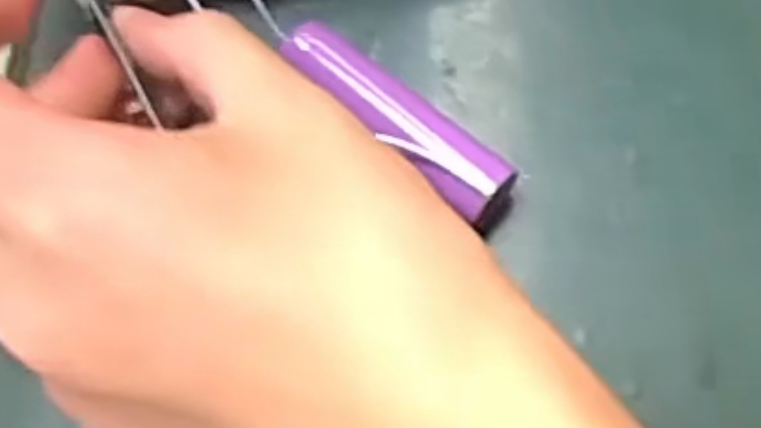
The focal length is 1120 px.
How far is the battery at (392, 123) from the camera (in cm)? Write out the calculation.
Opposite edges: (299, 25), (504, 209)
True size ≈ 6.8 cm
Size in pixels = √((504 - 299)² + (209 - 25)²) = 275 px
Depth = focal length × true size / size in pixels = 1120 × 6.8 / 275 = 27.7 cm
